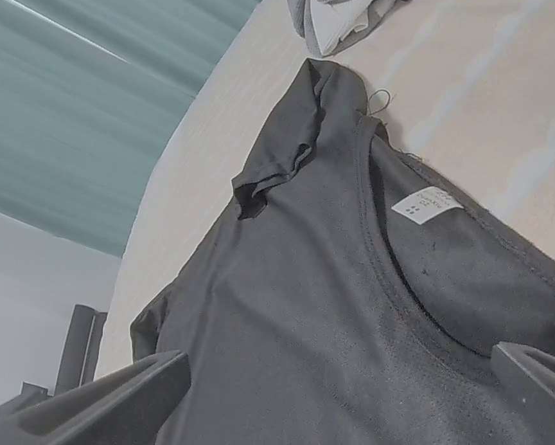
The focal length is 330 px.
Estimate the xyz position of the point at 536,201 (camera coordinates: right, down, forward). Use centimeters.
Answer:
(10.9, -0.7, 11.5)

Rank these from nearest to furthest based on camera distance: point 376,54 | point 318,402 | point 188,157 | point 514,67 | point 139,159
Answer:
point 514,67, point 318,402, point 376,54, point 188,157, point 139,159

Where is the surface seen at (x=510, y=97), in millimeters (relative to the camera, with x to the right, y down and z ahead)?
(119, -63, 137)

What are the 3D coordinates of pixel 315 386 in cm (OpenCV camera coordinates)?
(2.0, 9.7, 18.7)

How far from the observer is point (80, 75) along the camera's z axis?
5.021 ft

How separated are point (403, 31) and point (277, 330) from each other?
26.0 centimetres

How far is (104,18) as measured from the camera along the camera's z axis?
133.1 cm

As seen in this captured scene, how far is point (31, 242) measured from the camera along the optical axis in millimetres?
2285

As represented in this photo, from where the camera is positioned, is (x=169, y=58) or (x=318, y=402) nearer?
(x=318, y=402)

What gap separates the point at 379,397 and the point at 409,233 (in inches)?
3.38

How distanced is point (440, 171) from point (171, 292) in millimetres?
413

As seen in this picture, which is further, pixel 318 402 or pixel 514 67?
pixel 318 402

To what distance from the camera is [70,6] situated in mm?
1266

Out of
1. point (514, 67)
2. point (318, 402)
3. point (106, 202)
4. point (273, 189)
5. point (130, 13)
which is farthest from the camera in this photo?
point (106, 202)

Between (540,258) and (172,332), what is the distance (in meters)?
0.43

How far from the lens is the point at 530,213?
11.6 cm

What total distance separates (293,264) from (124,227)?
2.44 metres

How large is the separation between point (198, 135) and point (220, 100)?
119 mm

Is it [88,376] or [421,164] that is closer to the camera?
[421,164]

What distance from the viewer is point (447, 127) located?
170 mm

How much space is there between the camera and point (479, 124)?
0.15m

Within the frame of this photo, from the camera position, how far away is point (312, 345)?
20.1 centimetres

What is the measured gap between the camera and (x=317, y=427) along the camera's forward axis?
0.17 m
